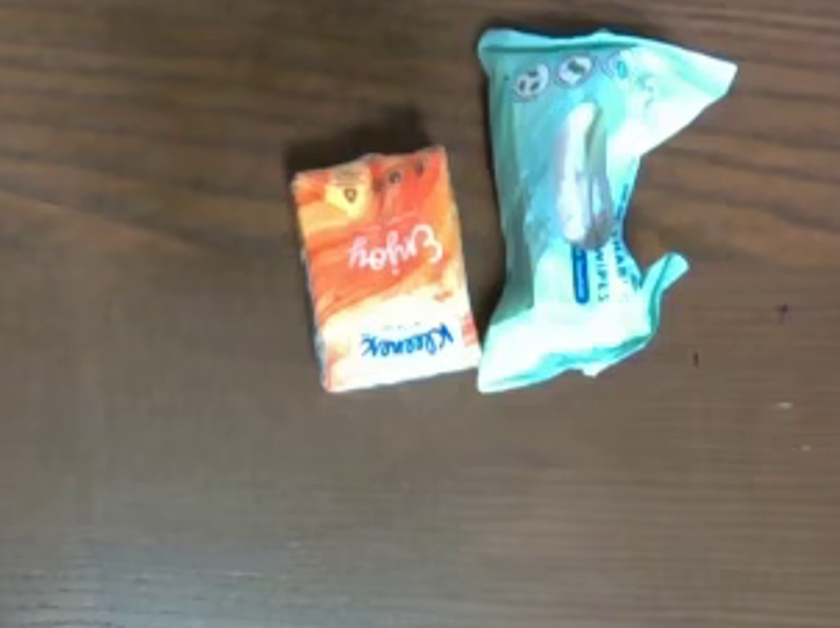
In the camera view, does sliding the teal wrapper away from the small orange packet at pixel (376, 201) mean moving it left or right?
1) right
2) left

1)

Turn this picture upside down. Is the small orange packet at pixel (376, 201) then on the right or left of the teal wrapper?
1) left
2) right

2)

